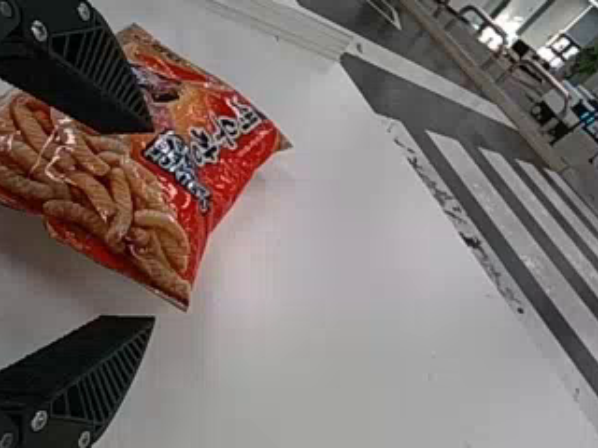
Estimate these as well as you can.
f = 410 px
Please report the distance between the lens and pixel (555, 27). Approx. 987.7 cm
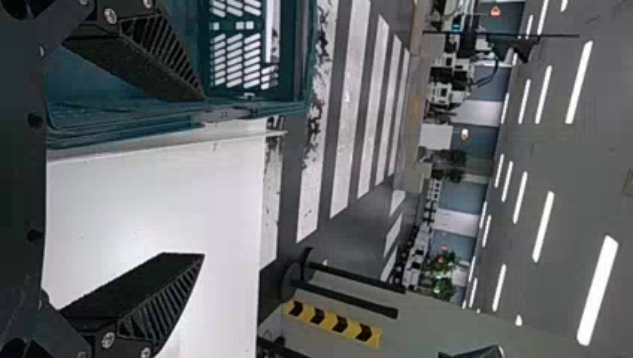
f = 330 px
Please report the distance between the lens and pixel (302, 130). Approx. 242.9 cm
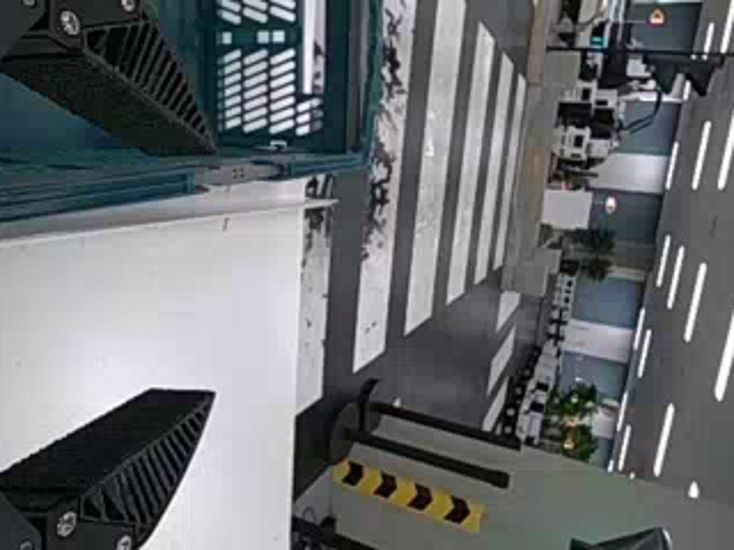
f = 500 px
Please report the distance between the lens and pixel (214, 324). Approx. 50.6 cm
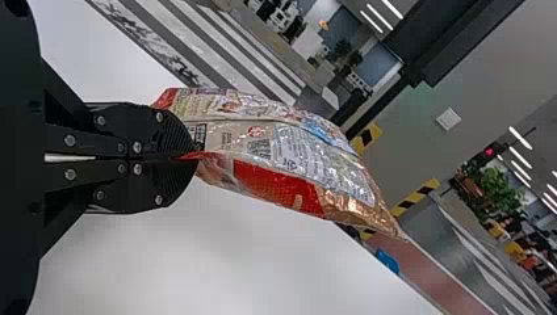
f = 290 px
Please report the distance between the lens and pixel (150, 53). Approx. 232.3 cm
